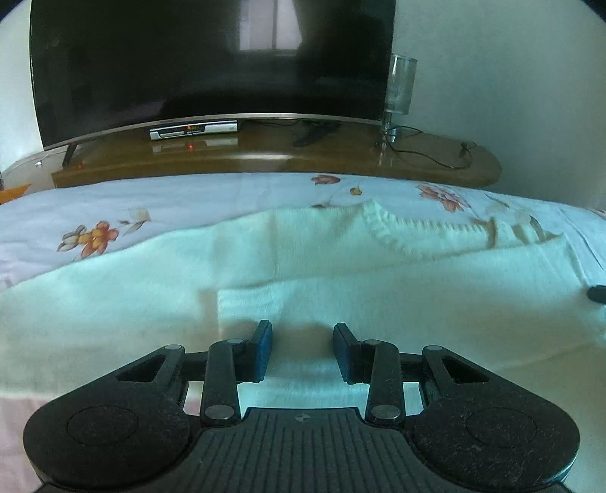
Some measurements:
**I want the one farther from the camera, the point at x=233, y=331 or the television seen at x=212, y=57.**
The television seen at x=212, y=57.

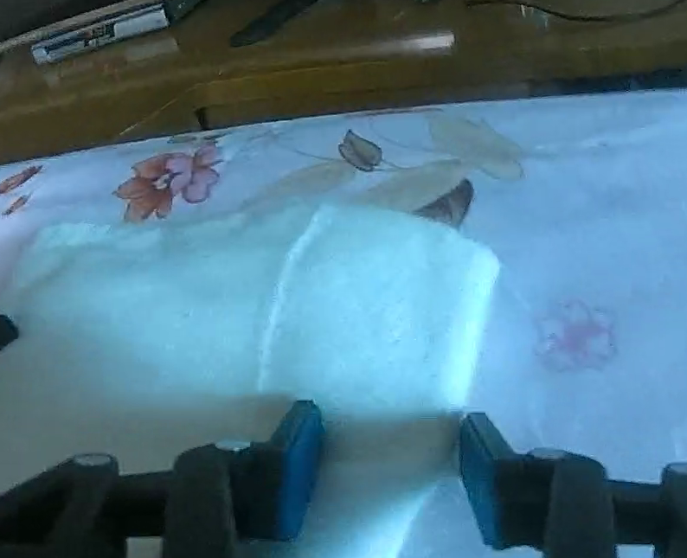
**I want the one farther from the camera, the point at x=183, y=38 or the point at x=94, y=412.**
The point at x=183, y=38.

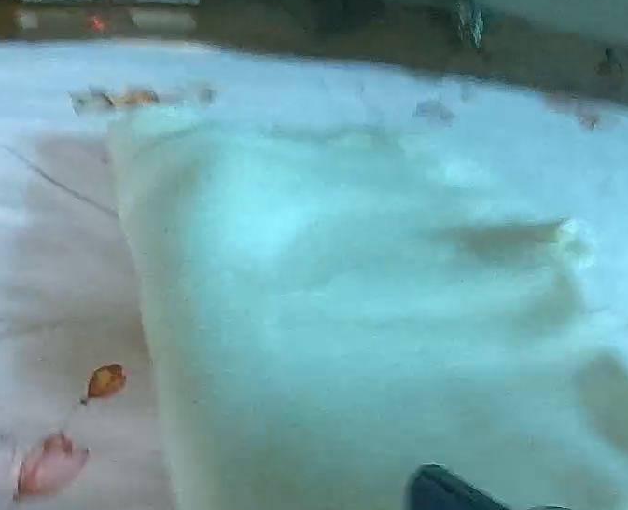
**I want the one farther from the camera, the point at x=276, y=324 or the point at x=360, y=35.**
The point at x=360, y=35.

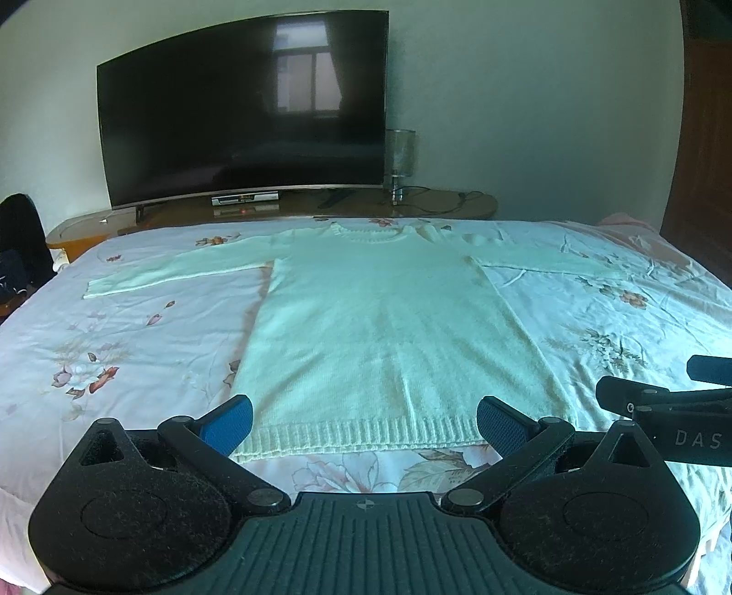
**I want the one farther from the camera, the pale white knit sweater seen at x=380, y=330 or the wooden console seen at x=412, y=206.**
The wooden console.

